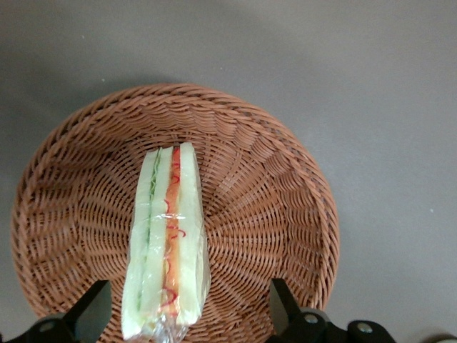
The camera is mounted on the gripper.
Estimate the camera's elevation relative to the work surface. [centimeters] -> roughly 28.5 cm
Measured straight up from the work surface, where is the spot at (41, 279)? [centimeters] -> roughly 4.1 cm
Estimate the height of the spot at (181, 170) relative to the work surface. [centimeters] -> roughly 5.6 cm
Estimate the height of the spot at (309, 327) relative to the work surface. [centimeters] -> roughly 19.9 cm
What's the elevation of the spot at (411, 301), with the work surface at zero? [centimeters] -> roughly 0.0 cm
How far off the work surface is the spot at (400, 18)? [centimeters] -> roughly 0.0 cm
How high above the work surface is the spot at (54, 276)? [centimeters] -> roughly 3.3 cm
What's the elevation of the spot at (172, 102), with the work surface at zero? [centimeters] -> roughly 5.2 cm
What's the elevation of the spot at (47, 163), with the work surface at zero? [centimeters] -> roughly 5.5 cm
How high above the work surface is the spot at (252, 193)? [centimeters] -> roughly 1.6 cm
